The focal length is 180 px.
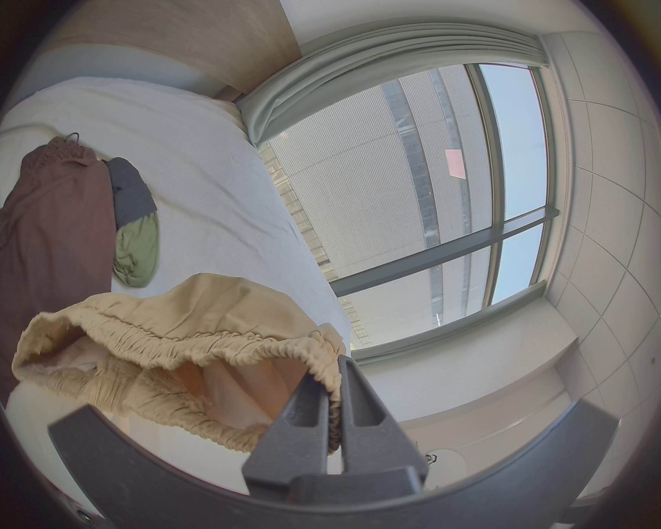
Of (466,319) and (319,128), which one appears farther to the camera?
(466,319)

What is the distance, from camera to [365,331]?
1.893 metres

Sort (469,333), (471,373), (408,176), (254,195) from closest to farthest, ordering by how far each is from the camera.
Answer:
(254,195) → (408,176) → (471,373) → (469,333)

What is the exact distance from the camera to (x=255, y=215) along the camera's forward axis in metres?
0.732

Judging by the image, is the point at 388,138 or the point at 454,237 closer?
the point at 388,138

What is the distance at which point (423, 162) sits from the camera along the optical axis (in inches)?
41.79

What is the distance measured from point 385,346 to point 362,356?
0.900 feet

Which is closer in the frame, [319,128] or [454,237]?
[319,128]

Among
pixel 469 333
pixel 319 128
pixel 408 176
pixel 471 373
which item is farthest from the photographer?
pixel 469 333

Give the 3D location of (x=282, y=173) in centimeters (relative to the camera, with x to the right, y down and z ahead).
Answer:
(-32.5, -62.5, 112.0)

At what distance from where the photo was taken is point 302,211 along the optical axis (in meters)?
1.286

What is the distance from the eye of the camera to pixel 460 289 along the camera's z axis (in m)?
1.587

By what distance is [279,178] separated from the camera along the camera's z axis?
1139mm

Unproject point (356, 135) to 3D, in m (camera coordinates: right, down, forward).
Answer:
(0.171, -0.828, 0.984)

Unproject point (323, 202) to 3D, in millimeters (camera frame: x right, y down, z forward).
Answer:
(-49, -450, 1243)

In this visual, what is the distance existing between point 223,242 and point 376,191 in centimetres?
105.7

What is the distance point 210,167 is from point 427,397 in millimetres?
2350

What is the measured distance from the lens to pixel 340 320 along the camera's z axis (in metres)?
1.424

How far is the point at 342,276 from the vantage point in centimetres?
162.0

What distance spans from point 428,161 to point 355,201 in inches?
24.26

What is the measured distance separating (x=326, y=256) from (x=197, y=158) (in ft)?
3.815

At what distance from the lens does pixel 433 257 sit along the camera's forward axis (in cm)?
137.2

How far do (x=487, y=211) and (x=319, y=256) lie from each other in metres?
1.564
